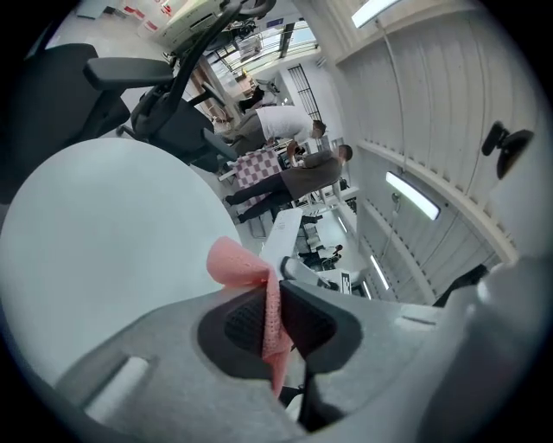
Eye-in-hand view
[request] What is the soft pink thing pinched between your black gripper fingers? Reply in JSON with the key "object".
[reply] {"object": "cloth"}
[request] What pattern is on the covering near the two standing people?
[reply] A checkered pattern
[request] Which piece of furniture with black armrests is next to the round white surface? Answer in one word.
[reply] Chair
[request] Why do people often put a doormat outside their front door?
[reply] So that people can wipe dirt off their shoes before going inside.
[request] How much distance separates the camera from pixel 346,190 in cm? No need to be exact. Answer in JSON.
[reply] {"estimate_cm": 379}
